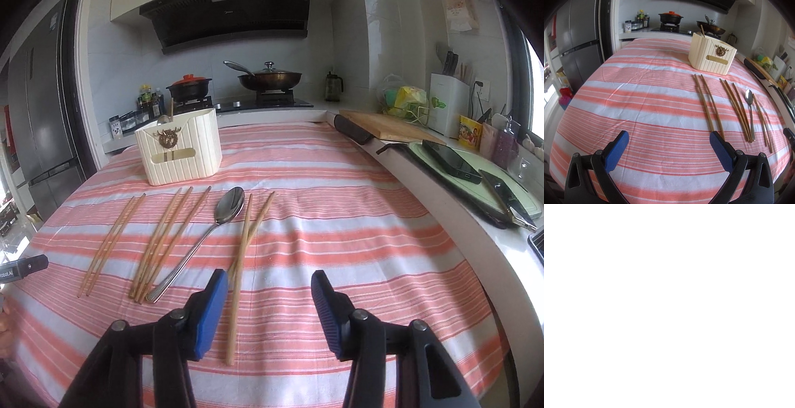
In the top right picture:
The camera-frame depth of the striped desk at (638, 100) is 20 cm.
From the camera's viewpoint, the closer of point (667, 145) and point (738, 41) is point (667, 145).
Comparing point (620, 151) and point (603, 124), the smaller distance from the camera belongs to point (620, 151).
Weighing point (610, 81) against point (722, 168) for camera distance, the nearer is point (722, 168).
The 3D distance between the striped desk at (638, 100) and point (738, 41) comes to 136 cm.
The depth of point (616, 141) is 8 cm.
